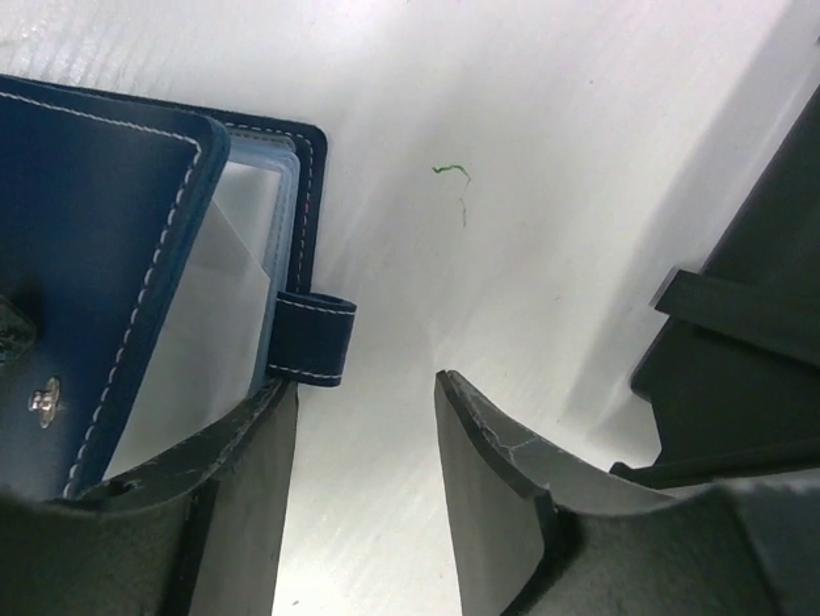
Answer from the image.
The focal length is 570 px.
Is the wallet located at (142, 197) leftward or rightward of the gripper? Left, I think.
